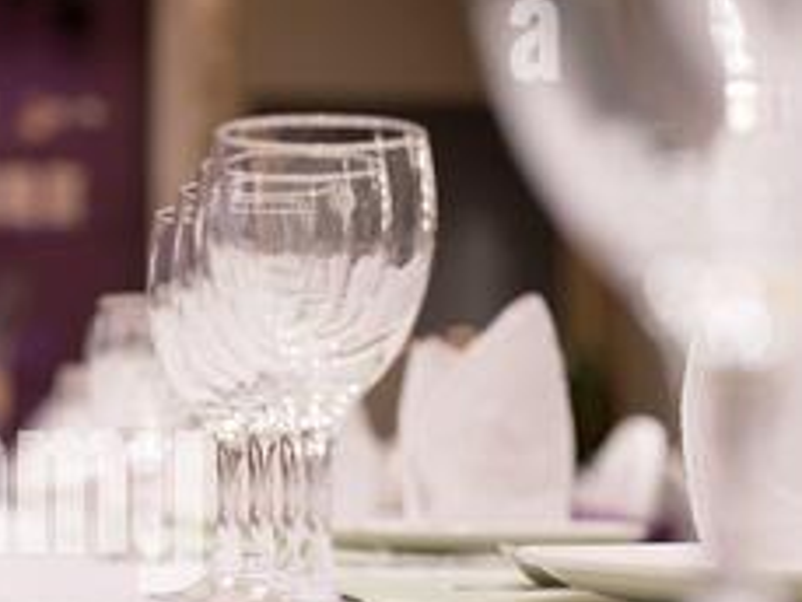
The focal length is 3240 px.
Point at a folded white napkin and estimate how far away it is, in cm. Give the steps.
Location: (488, 425)
Edge pixels: (467, 523), (520, 299)
Span in pixels = sqrt((520 - 467)**2 + (523 - 299)**2) = 230 px
Real span ~ 11.8 cm
Distance from the camera = focal length * real span / span in pixels = 3240 * 11.8 / 230 = 166.2 cm
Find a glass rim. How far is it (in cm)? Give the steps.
Location: (323, 120)
Edge pixels: (215, 134), (425, 131)
Span in pixels = sqrt((425 - 215)**2 + (134 - 131)**2) = 210 px
Real span ~ 6.9 cm
Distance from the camera = focal length * real span / span in pixels = 3240 * 6.9 / 210 = 106.5 cm
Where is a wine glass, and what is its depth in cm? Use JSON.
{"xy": [316, 313], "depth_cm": 104.5}
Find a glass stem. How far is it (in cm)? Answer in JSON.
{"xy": [316, 519], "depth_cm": 108.2}
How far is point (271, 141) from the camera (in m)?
1.085
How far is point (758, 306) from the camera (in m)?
0.788
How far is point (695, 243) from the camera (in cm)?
80.5
